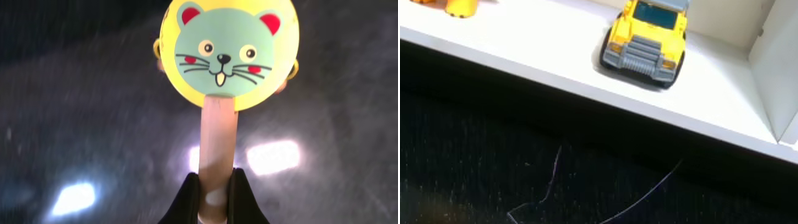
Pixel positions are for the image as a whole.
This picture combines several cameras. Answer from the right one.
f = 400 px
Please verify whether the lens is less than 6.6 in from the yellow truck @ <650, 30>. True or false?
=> false
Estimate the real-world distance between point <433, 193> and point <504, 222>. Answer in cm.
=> It comes to 5.8 cm.
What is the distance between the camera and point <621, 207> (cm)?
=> It's 33.0 cm away.
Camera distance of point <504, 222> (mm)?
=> 288 mm.
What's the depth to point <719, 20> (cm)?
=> The camera is 44.8 cm from point <719, 20>.
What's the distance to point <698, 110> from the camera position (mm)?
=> 308 mm, roughly.
